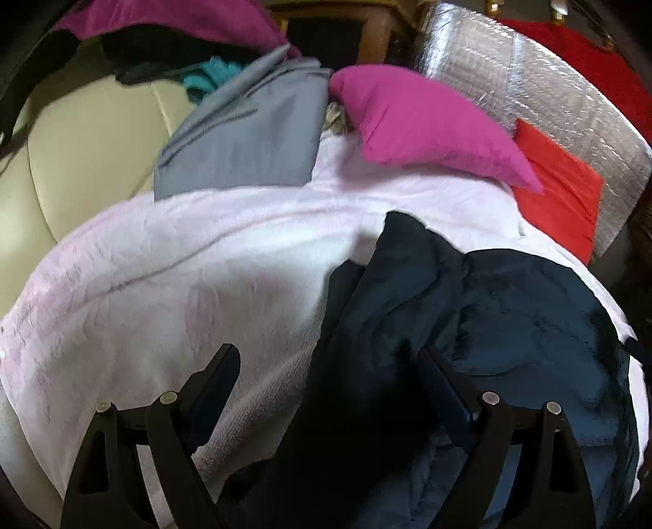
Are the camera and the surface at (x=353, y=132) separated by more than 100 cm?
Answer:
nope
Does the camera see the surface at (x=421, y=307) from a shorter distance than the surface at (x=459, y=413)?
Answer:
nope
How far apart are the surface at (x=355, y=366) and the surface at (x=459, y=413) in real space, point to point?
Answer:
5.7 cm
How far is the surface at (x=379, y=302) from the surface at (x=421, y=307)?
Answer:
2.6 cm
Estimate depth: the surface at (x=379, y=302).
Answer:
13.9 cm
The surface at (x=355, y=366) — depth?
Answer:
11.5 cm
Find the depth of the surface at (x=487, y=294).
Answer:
15.3 cm
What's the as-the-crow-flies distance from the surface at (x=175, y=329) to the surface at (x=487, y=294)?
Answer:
24.2 cm
